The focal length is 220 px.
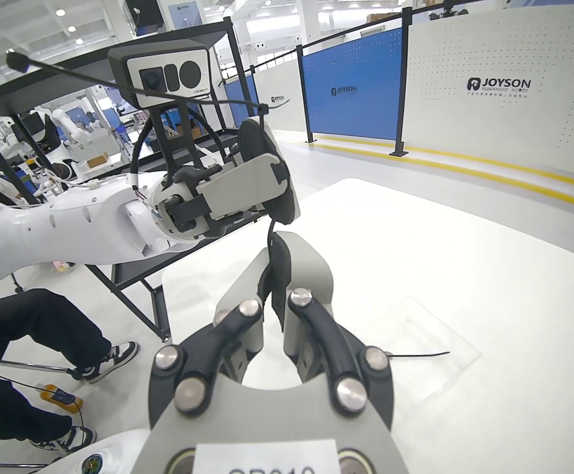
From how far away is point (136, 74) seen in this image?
0.419 ft

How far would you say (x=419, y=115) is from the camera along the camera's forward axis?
1.923 m

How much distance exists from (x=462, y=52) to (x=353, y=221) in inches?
82.08

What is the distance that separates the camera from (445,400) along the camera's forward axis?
0.209 metres

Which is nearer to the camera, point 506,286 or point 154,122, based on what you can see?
point 154,122

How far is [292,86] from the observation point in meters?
3.321

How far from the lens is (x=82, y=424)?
0.750m

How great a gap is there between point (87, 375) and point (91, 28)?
525.6 cm

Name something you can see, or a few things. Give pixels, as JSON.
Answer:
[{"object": "spare zip tie", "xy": [419, 356]}, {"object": "clear sheet", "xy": [430, 323]}]

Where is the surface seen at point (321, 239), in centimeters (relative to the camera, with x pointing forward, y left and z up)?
(45.2, -8.6, -0.8)

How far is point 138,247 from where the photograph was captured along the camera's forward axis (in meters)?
0.273

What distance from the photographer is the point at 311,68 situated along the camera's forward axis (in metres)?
2.722

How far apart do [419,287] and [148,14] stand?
14.500 feet

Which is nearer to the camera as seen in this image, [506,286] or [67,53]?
[506,286]

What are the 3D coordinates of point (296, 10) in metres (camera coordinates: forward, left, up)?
(3.580, -0.301, 4.207)

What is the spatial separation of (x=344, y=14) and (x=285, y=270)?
4.929 meters

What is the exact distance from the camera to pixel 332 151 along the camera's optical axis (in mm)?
2740

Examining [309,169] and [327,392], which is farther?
[309,169]
